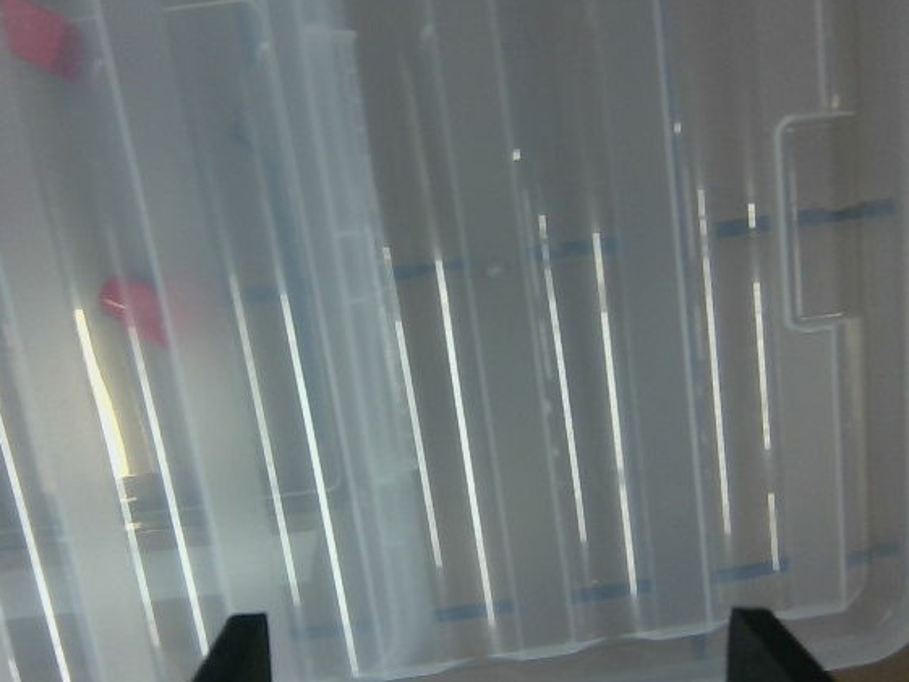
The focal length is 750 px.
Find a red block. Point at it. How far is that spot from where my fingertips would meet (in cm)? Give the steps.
Where the fingertips would meet: pixel (496, 632), depth ≈ 16.0 cm
Red block: pixel (41, 36), depth ≈ 28.5 cm
Ahead = object depth − fingertip depth = 28.5 − 16.0 = 12.5 cm
Right of the fingertips ≈ -16.5 cm
Down from the fingertips ≈ -18.0 cm
Total distance = √(ahead² + right² + down²) = √(12.5² + (-16.5)² + (-18.0)²) = 27.4 cm
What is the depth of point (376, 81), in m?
0.293
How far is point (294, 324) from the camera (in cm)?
30.9
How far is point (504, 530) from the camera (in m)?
0.328
